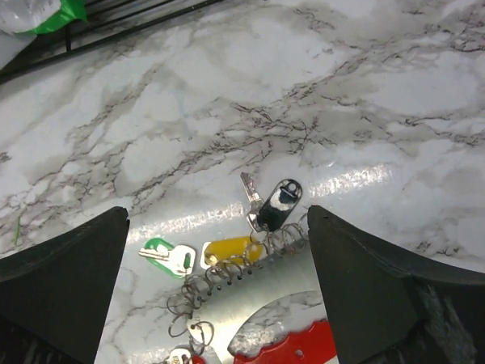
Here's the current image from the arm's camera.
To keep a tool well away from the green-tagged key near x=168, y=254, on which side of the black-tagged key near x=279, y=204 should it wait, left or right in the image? Right
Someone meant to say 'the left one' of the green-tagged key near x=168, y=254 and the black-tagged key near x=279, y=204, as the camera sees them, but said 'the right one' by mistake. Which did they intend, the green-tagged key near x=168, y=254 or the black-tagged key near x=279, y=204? The green-tagged key
